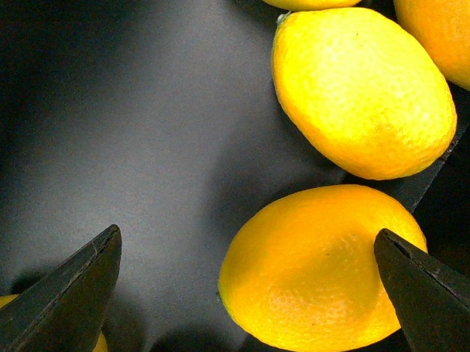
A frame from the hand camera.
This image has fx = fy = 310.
Determine if the end effector, advanced 1.2cm along its pointing direction, would still be short of the lemon at pixel x=358, y=85.
[A] Yes [B] No
Answer: A
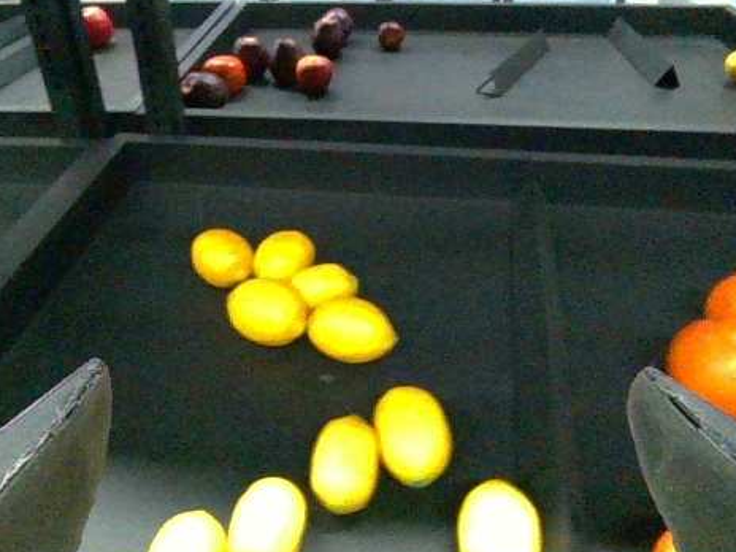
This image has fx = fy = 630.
Determine if the end effector, advanced 40cm along its pointing direction, would still be short of the lemon at pixel x=513, y=551.
[A] Yes [B] No
Answer: B
